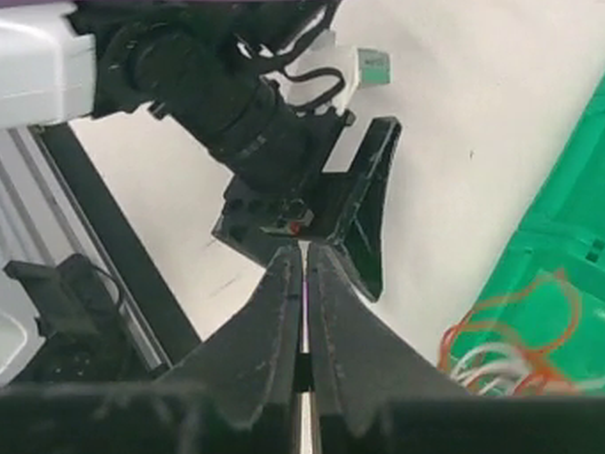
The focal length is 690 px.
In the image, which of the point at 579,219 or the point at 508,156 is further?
the point at 508,156

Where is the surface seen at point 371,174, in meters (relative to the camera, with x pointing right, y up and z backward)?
(0.044, 0.034, -0.439)

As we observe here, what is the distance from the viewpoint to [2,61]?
0.282 metres

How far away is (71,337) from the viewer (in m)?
0.485

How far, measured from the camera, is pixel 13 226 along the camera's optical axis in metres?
0.666

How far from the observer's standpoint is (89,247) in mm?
637

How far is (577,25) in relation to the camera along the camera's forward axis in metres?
0.576

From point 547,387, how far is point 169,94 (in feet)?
1.113

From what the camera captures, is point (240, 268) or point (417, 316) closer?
point (417, 316)

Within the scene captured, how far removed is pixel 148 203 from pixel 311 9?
0.307 m

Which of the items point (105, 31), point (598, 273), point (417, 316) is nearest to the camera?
point (105, 31)

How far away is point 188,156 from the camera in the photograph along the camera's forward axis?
642mm

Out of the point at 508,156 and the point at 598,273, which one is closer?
the point at 598,273

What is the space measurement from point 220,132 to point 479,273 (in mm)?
251

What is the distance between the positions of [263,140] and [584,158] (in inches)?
9.65

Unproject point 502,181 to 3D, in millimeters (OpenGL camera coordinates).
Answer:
(162, 37, -556)

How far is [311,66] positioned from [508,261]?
0.649 feet

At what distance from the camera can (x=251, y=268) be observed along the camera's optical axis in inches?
23.32

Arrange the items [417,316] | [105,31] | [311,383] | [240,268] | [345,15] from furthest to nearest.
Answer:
[345,15], [240,268], [417,316], [105,31], [311,383]

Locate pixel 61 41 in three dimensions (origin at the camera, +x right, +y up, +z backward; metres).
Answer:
(-0.103, 0.079, -0.291)

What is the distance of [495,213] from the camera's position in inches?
21.65

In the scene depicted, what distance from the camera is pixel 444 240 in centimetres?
55.5

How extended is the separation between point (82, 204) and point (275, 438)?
64.8 centimetres
